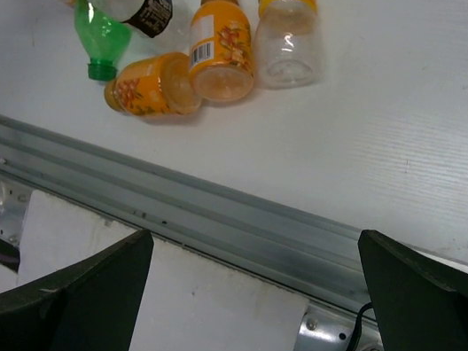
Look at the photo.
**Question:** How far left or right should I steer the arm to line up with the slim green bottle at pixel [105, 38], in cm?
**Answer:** 17.7 left

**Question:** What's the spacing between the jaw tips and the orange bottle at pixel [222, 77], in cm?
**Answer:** 21.7

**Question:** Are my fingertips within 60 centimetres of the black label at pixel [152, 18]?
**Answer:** Yes.

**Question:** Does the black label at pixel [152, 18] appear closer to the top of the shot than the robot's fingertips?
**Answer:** Yes.

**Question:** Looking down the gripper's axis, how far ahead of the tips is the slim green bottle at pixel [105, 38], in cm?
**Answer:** 32.1

